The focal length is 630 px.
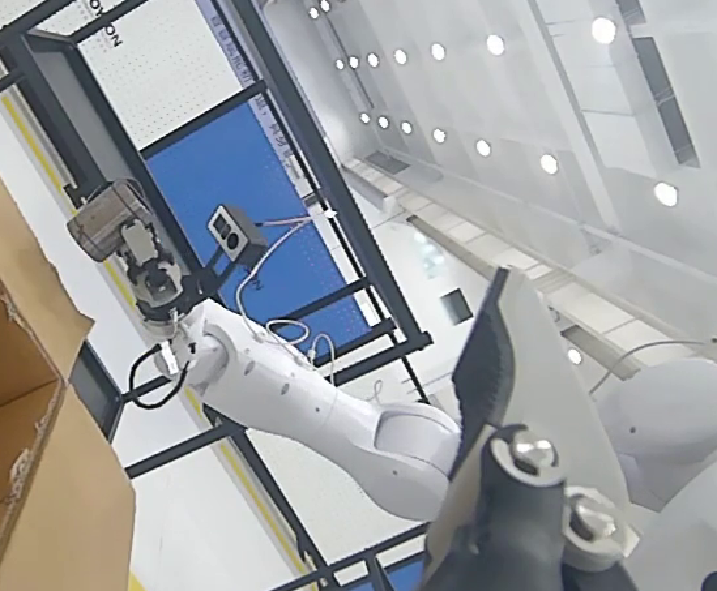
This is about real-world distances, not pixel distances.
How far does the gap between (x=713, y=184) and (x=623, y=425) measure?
5.837m

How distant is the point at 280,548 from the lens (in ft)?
10.927

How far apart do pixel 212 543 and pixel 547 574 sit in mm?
2876

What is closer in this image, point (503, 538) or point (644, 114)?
point (503, 538)

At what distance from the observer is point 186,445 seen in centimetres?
116.2

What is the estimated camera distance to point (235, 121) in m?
2.949

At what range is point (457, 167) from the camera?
23.915 ft

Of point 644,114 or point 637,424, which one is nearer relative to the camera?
point 637,424

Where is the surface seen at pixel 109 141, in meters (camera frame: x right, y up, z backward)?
(-0.468, 0.295, -1.120)

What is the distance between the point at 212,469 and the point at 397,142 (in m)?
4.828

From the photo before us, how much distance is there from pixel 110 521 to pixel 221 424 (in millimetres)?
673

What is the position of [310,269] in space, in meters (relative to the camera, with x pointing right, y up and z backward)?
(-0.238, 0.129, -3.192)

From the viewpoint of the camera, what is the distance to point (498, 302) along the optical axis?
0.399 ft

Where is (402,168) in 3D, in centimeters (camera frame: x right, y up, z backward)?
(47.1, 136.1, -699.1)

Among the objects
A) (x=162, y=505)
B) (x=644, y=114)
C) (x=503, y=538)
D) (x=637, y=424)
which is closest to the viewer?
(x=503, y=538)

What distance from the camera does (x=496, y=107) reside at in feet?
22.860

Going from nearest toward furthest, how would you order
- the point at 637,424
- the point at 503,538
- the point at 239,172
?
the point at 503,538 → the point at 637,424 → the point at 239,172

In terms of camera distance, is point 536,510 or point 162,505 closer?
point 536,510

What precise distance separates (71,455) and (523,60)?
657.7 cm

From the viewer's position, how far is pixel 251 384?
68.5 centimetres

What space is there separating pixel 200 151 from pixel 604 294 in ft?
17.272

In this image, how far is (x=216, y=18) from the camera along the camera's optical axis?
9.318ft

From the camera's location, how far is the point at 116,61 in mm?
2771
